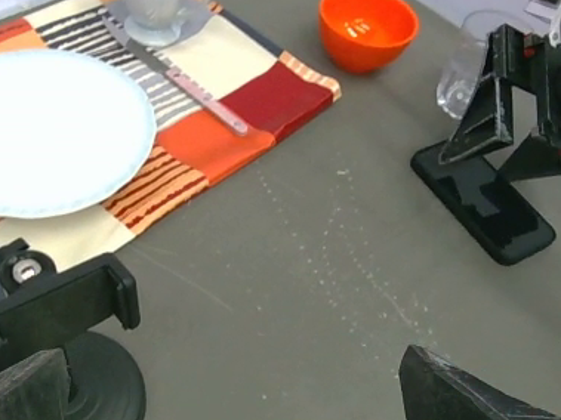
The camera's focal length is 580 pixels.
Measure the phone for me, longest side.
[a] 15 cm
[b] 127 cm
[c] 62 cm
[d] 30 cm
[a] 15 cm
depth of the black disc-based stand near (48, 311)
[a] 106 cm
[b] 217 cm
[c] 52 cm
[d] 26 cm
[d] 26 cm
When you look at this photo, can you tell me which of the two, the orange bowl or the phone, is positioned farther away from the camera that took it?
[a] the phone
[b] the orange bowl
[b] the orange bowl
